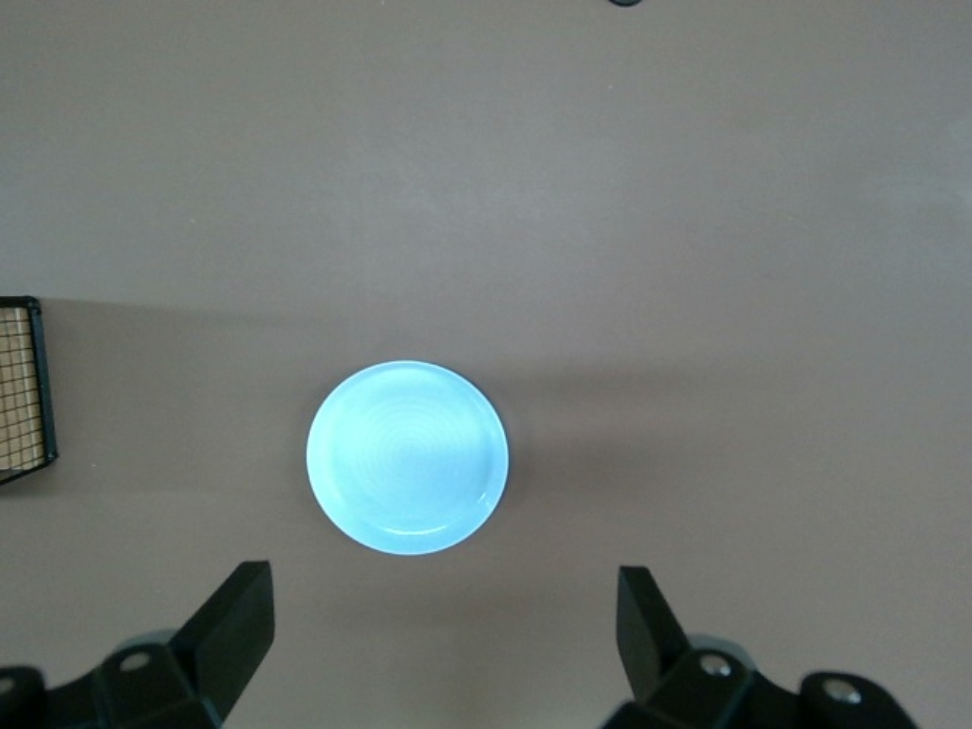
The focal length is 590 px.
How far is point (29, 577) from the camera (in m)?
0.578
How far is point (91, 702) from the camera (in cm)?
9.8
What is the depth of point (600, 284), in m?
0.537
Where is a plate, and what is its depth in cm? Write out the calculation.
Position in the image: (406, 441)
Endpoints: (307, 457), (508, 457)
Apparent size = 508 − 307 = 201 px
Real size ≈ 18.7 cm
Depth = focal length × real size ÷ apparent size = 590 × 18.7 ÷ 201 = 54.9 cm
